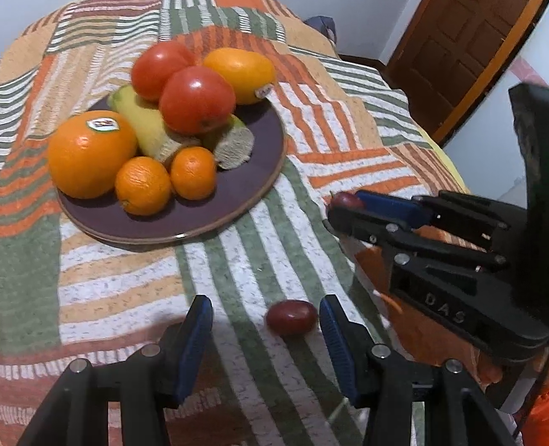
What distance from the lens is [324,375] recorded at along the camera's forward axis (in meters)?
0.118

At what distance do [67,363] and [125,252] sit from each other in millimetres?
81

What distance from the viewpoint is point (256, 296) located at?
142mm

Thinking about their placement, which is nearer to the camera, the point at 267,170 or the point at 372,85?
the point at 267,170

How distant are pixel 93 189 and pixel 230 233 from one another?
0.096 metres

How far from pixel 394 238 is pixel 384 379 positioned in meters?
0.074

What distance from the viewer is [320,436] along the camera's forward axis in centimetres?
9.4

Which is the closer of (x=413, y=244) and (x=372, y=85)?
(x=413, y=244)

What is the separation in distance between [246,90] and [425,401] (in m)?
0.213

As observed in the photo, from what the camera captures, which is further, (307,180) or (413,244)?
(307,180)

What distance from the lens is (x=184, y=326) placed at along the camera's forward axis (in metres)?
0.089

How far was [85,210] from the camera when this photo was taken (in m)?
0.142

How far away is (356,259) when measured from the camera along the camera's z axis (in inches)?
6.46

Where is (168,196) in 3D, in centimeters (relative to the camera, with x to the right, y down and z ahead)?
(-6.5, -1.7, 14.9)

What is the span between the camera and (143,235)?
0.455 feet

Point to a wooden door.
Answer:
[464, 36]

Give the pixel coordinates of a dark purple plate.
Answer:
(250,175)

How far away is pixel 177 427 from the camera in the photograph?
3.59 inches

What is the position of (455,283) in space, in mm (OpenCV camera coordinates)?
(74, 24, 85)
